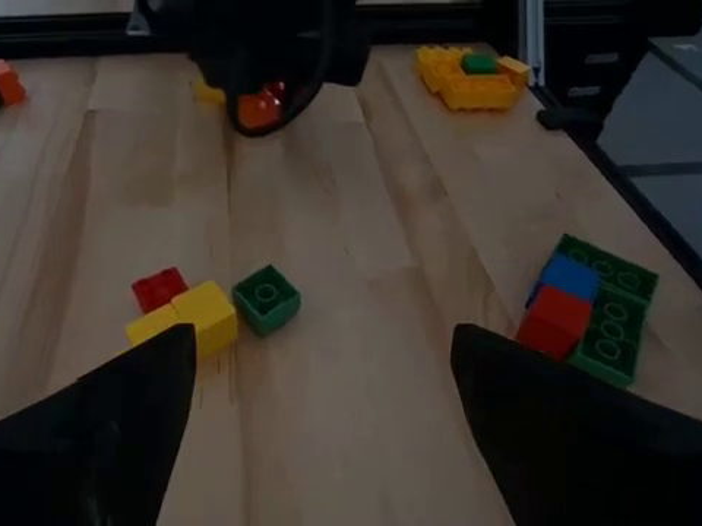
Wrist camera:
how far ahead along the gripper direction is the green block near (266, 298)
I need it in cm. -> 18.6cm
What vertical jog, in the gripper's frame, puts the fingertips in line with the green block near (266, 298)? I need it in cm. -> Down by 6.9cm
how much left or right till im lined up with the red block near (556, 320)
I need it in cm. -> Right by 15.0cm
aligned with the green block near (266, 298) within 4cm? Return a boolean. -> False
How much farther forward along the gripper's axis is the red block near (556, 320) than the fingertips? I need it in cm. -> 15.9cm
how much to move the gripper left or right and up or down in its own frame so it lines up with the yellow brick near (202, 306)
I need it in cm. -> Left by 6.2cm and down by 6.4cm
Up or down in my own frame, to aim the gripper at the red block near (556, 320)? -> Down
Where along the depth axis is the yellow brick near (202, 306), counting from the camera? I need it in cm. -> 28.6cm
